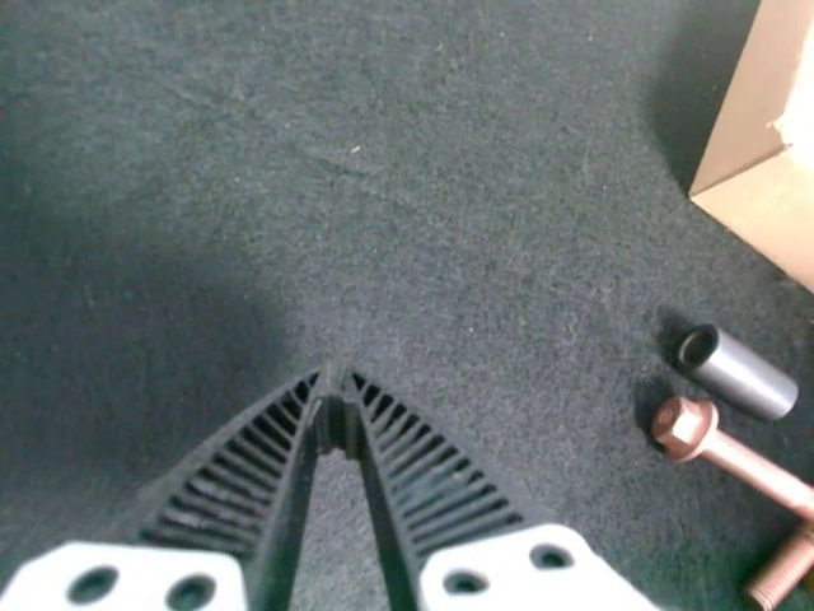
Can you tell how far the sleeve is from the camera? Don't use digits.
Seventeen centimetres

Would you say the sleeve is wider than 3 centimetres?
No

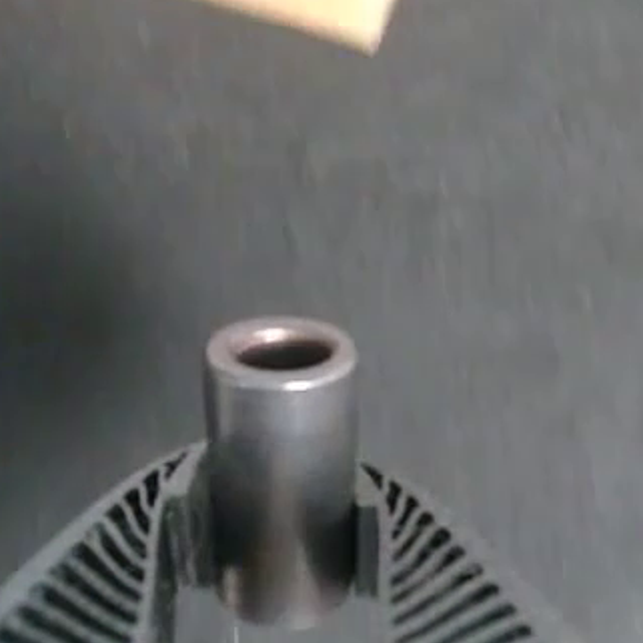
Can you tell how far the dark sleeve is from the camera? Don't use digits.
Eleven centimetres

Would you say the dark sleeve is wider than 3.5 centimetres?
No

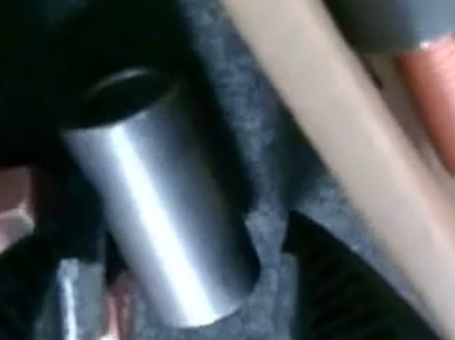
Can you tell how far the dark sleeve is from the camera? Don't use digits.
Twelve centimetres

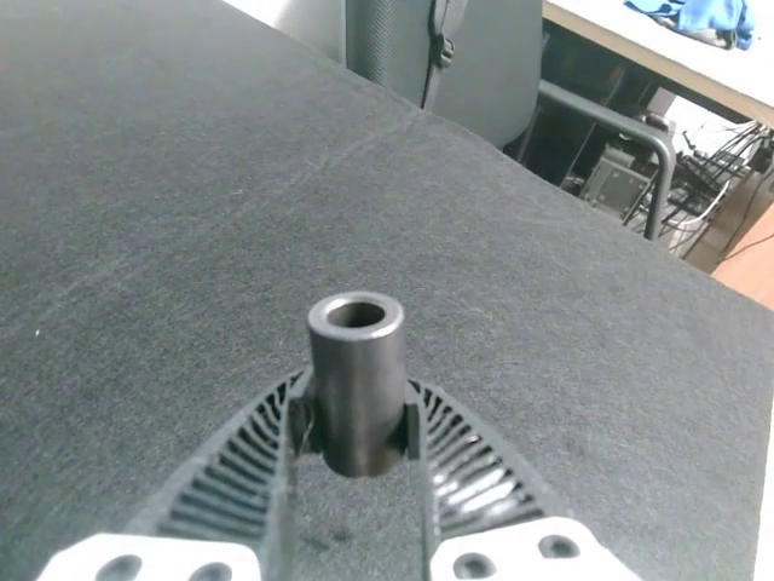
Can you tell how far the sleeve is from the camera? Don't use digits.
Ten centimetres

